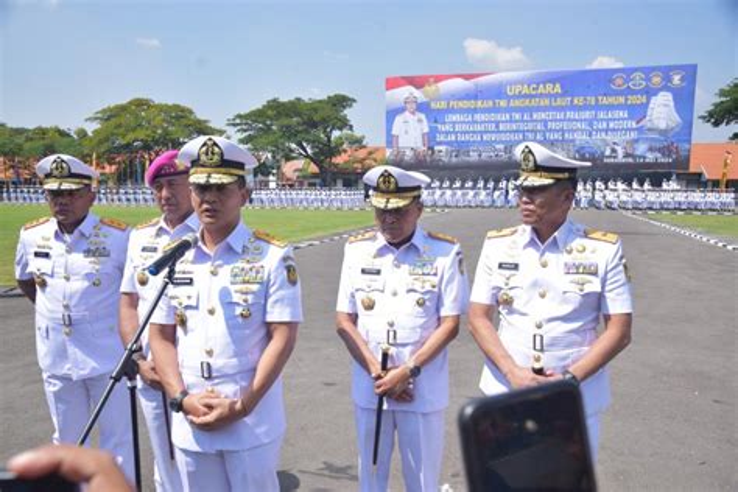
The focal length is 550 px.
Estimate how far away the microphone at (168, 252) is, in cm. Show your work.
Edges: (150, 274), (194, 233)
Physical size across the line of sight ≈ 26.5 cm
Size in pixels = √((194 - 150)² + (274 - 233)²) = 60 px
Depth = focal length × physical size / size in pixels = 550 × 26.5 / 60 = 242.9 cm
